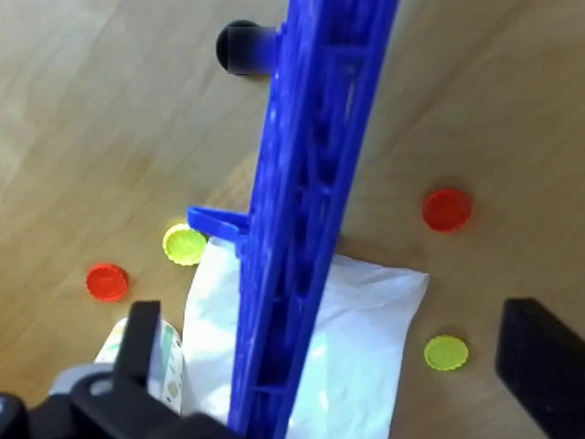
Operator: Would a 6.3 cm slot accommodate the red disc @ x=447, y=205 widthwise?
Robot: Yep
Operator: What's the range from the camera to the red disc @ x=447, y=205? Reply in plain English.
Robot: Somewhere near 41.7 cm.
